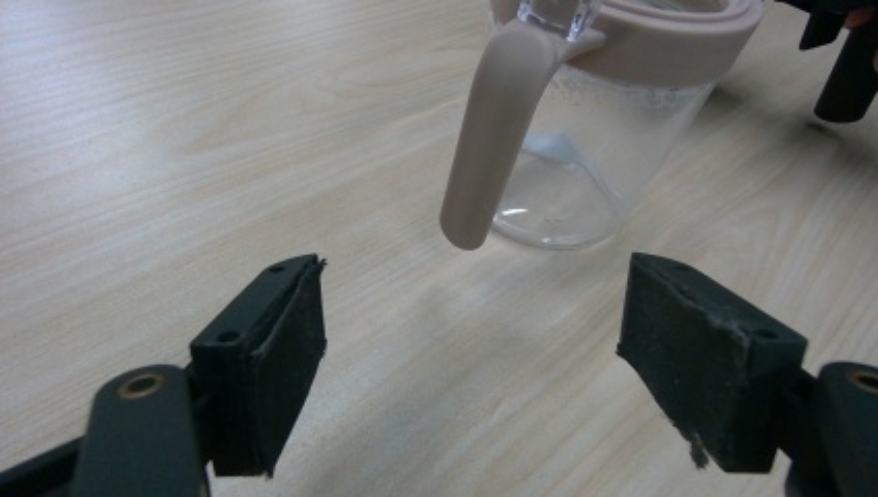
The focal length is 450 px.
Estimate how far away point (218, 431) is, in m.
0.07
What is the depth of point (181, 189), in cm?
17.9
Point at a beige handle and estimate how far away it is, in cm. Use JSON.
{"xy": [524, 52], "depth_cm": 10.7}
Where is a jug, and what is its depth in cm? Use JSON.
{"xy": [620, 63], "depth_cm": 12.0}
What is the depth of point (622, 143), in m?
0.15
